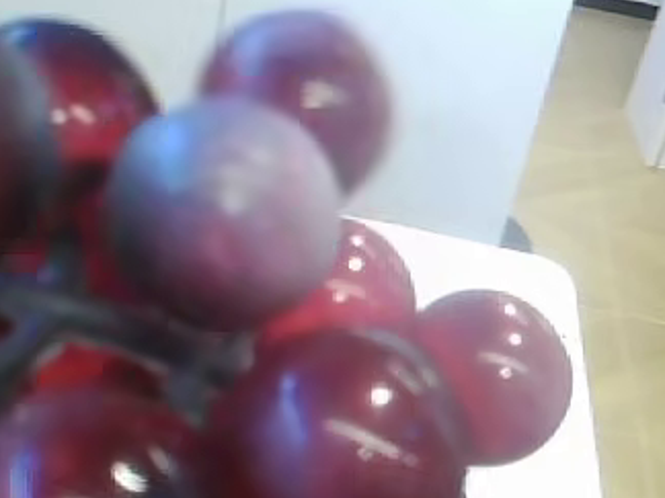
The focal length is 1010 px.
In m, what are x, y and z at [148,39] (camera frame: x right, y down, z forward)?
(-0.213, -0.242, 1.170)

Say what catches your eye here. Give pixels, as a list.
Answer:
- grape (259, 429)

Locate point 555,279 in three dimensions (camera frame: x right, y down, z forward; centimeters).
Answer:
(15.5, 2.2, 71.1)

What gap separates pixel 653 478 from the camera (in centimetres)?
163.8

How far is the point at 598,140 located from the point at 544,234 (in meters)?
0.63

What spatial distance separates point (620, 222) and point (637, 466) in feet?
2.85

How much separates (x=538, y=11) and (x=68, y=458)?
3.595ft

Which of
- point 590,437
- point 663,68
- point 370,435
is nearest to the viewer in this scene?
point 370,435

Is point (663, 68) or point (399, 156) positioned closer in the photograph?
point (399, 156)

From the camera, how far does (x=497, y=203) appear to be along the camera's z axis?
4.094ft

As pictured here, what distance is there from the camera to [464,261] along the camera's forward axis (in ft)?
2.33

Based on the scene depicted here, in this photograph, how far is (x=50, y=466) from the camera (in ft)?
0.26

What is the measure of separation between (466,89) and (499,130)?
6.6cm

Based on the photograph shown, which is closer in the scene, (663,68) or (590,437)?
(590,437)

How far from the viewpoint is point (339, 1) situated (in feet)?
3.69

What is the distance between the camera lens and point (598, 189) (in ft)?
8.30

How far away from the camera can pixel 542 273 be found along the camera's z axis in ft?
2.35

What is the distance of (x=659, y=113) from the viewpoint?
2.69m
